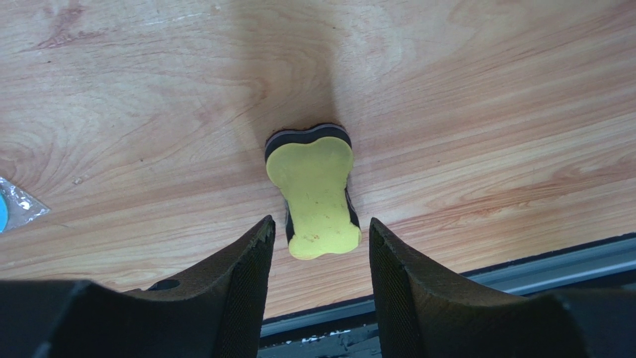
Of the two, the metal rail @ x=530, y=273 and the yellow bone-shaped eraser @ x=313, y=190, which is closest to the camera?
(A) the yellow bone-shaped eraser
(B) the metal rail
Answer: (A) the yellow bone-shaped eraser
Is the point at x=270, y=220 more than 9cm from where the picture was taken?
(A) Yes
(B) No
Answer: (A) Yes
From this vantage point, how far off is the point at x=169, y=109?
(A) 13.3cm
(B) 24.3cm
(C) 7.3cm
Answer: (A) 13.3cm
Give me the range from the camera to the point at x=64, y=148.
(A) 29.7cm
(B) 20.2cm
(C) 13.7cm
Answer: (C) 13.7cm
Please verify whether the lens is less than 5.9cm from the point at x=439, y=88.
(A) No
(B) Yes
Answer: (A) No
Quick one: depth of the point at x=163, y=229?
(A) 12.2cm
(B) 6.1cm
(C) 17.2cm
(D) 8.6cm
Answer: (C) 17.2cm
